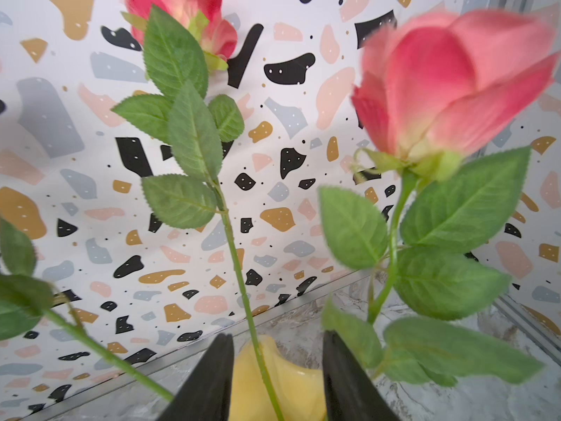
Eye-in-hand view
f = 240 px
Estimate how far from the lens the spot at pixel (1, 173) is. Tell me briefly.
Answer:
About 24.3 centimetres from the camera.
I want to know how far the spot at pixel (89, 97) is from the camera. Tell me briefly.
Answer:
23.3 centimetres.
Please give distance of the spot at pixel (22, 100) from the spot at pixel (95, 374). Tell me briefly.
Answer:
About 46.1 centimetres apart.
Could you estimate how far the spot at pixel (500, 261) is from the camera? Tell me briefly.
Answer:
Approximately 43.6 centimetres.
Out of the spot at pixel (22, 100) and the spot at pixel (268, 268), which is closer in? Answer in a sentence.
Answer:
The closer one is the spot at pixel (22, 100).
